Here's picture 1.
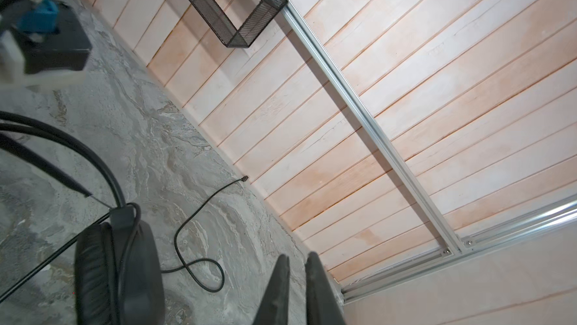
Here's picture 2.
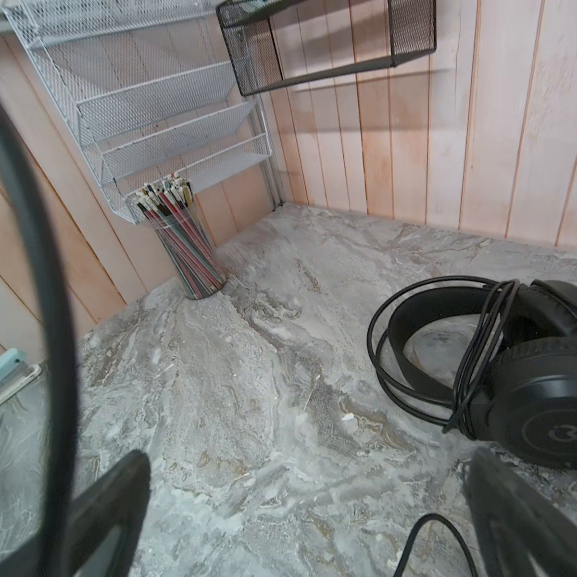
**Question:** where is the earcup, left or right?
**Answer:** Right.

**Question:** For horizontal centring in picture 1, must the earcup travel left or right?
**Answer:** Right.

